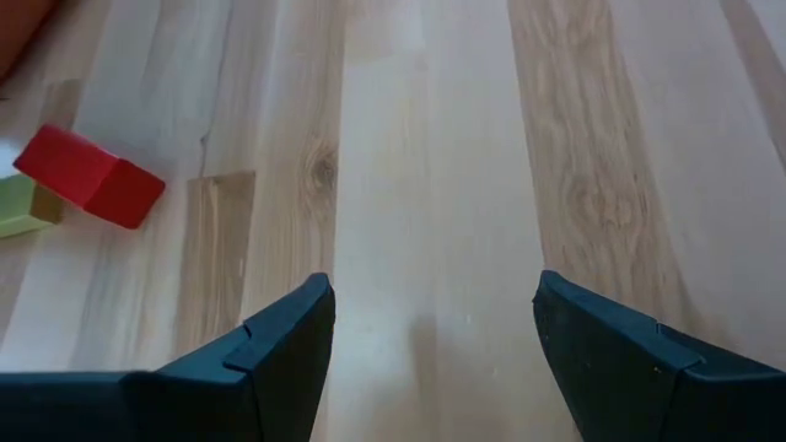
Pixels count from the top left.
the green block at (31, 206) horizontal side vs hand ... left
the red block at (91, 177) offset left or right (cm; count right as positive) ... -15.5
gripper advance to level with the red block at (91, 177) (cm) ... 8.5
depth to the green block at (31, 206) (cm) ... 20.9
